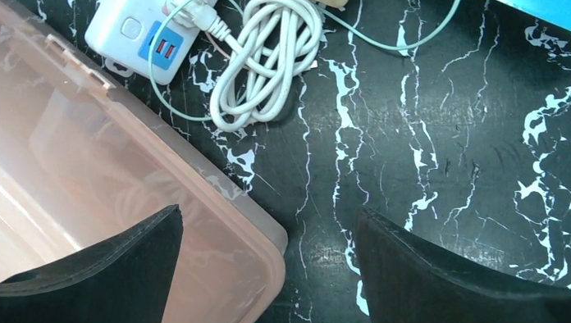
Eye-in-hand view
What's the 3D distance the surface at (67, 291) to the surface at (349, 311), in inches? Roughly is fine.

12 inches or so.

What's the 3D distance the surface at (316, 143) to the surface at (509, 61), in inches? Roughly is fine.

7 inches or so.

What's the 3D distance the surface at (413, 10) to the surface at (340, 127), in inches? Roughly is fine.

5 inches or so.

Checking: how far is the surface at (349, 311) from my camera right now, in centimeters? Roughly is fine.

I'd say 32 centimeters.

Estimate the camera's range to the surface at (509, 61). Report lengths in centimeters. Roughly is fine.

It's about 30 centimeters away.

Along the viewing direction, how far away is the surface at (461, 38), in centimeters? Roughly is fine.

Roughly 30 centimeters from the viewpoint.

